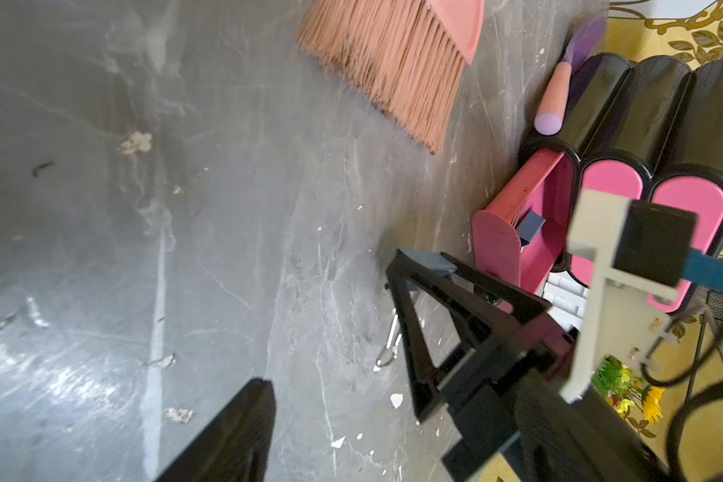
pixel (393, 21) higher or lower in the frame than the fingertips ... higher
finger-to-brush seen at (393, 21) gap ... 15.4 centimeters
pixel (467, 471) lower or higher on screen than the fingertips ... lower
